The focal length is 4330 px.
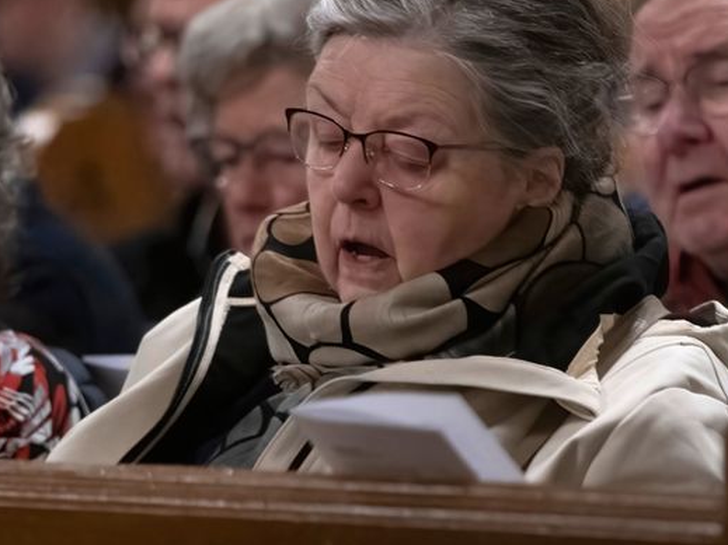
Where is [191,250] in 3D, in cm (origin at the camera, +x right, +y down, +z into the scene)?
(-33, -4, 819)

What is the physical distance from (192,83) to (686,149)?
1.14 metres

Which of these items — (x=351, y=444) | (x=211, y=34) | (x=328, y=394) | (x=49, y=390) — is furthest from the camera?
(x=211, y=34)

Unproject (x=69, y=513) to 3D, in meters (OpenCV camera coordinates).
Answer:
(-0.26, 0.21, 3.85)

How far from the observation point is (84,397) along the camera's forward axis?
18.3 feet

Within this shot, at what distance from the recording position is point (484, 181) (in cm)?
462

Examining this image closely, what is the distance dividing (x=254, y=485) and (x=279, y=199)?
9.42 ft

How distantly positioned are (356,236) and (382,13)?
0.24 m

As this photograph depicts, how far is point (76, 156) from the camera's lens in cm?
1020

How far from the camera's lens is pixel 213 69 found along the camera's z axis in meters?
6.75

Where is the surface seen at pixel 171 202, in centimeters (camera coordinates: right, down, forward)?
(-49, -18, 1107)

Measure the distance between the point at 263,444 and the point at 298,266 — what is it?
203 millimetres

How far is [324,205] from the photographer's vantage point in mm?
4692

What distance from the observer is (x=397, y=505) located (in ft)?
12.1

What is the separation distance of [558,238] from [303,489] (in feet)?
3.10

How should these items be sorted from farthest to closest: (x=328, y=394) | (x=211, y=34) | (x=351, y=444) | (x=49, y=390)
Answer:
1. (x=211, y=34)
2. (x=49, y=390)
3. (x=328, y=394)
4. (x=351, y=444)

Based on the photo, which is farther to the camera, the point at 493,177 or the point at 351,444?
the point at 493,177

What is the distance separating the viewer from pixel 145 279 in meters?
8.26

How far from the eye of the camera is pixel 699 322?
4783 mm

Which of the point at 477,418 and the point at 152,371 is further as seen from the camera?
the point at 152,371

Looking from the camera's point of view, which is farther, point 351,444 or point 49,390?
point 49,390

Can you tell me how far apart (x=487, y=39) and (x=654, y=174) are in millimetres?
1544

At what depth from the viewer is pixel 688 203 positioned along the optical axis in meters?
5.94
